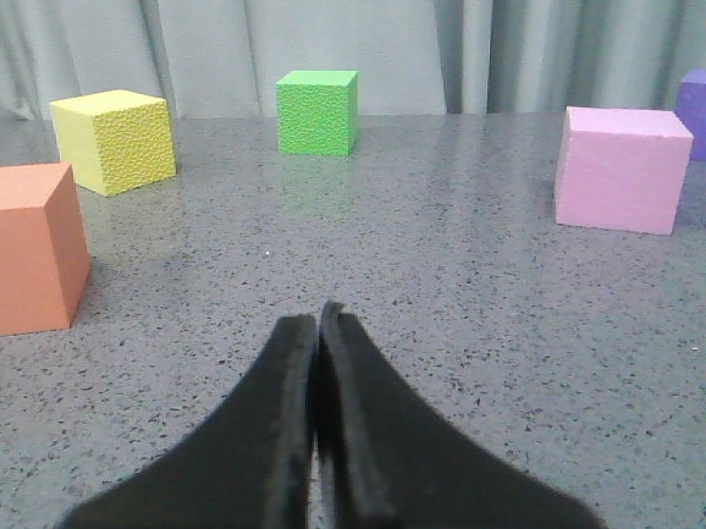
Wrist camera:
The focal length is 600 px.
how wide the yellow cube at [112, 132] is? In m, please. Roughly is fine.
0.08 meters
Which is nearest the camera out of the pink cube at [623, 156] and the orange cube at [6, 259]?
the orange cube
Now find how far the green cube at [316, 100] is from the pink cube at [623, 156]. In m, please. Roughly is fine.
0.24 meters
